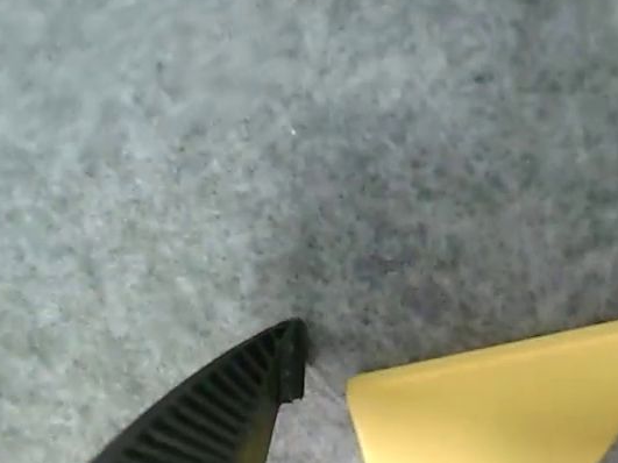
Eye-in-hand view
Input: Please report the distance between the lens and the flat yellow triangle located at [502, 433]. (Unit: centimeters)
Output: 11.2 centimeters
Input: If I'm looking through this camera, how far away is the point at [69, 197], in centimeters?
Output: 12.8 centimeters
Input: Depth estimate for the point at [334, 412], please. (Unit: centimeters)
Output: 12.2 centimeters
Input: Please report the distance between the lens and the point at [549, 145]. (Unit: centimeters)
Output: 10.9 centimeters
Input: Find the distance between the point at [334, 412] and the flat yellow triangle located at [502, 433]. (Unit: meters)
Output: 0.038 meters
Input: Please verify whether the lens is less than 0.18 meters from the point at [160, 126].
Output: Yep
